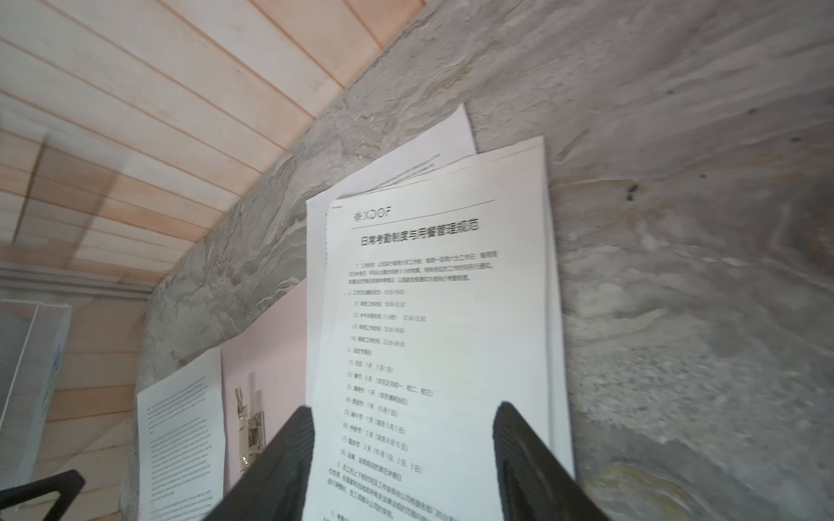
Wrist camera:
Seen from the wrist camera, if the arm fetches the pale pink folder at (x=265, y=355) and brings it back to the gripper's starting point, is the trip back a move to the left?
no

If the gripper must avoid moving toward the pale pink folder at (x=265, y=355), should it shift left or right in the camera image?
right

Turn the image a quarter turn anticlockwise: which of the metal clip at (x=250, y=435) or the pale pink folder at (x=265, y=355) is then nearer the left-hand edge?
the pale pink folder

